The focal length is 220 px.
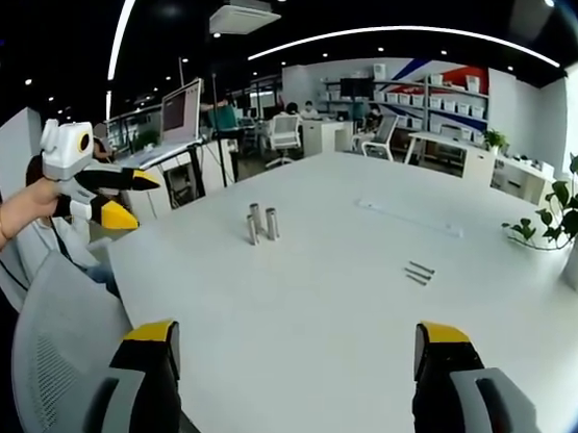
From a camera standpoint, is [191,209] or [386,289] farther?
[191,209]

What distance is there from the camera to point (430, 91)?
3.705 m

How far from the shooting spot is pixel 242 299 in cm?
31.2

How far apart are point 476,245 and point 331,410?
46.3 centimetres

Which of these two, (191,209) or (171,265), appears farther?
(191,209)

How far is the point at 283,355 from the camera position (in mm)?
226

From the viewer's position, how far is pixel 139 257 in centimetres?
41.4

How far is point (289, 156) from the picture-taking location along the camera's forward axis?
4.020 metres

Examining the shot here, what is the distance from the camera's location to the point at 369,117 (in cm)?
430.6

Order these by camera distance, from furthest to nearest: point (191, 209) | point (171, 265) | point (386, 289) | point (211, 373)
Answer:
1. point (191, 209)
2. point (171, 265)
3. point (386, 289)
4. point (211, 373)

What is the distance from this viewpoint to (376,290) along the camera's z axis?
12.11 inches

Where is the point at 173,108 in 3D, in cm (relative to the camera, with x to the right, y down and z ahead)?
(-50.0, -47.8, 78.6)

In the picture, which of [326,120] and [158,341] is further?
[326,120]

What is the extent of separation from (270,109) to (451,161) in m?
4.816

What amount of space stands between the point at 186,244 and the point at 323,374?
388mm

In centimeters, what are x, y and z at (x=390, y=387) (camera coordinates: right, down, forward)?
(11.3, 18.7, 16.9)

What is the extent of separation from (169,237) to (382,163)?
0.937m

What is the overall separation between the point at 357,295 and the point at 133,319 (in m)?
0.361

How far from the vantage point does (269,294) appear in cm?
32.0

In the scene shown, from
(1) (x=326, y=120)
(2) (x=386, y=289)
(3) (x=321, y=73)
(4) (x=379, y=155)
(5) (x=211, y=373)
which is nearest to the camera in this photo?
(5) (x=211, y=373)

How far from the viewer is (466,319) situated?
223mm

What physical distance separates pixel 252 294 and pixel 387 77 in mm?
6044

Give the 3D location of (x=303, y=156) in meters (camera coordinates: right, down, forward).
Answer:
(0.262, -1.074, 3.856)
